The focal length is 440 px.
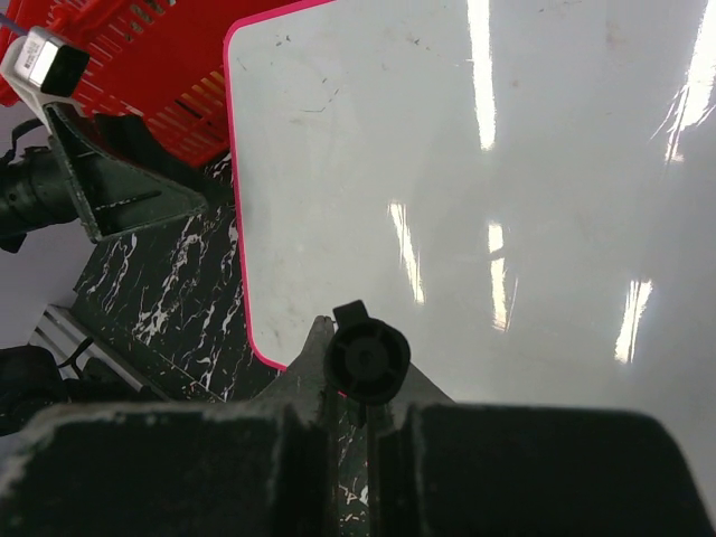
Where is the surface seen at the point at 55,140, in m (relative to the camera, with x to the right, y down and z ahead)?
(-0.216, -0.093, 0.304)

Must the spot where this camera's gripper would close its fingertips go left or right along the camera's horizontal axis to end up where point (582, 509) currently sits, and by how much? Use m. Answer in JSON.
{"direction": "right", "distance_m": 0.018}

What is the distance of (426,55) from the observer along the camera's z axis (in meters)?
0.251

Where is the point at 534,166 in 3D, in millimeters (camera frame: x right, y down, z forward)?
(92, -57, 234)

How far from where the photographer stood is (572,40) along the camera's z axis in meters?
0.209

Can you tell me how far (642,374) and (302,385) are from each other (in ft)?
0.693

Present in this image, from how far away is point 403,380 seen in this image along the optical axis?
9.0 cm

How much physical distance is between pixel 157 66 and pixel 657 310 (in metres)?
0.507

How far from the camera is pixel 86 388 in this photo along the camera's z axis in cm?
51.0

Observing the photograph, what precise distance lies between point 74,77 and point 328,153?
22.6 centimetres

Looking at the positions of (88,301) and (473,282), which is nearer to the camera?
(473,282)

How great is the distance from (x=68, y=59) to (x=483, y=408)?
0.422 metres

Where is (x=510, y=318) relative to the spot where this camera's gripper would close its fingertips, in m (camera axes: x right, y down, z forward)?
(0.091, 0.008, 0.113)

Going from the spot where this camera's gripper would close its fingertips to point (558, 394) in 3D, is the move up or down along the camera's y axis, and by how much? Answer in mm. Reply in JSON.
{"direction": "down", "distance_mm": 51}

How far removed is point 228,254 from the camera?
542 millimetres

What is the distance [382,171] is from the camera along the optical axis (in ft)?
0.958

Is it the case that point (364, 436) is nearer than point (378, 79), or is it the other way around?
point (378, 79)

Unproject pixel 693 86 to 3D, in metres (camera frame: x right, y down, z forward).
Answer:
(0.143, -0.081, 0.187)

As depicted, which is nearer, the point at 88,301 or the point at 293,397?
the point at 293,397

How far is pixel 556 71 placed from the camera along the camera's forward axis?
8.50 inches

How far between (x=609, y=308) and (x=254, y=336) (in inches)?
12.12

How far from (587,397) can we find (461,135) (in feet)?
0.543

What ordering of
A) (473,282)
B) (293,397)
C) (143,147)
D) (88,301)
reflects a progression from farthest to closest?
(88,301) → (143,147) → (473,282) → (293,397)

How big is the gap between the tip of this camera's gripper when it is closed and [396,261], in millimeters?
158

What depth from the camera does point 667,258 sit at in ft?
0.682

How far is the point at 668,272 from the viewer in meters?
0.209

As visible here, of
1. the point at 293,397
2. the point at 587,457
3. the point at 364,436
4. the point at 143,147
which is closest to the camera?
the point at 587,457
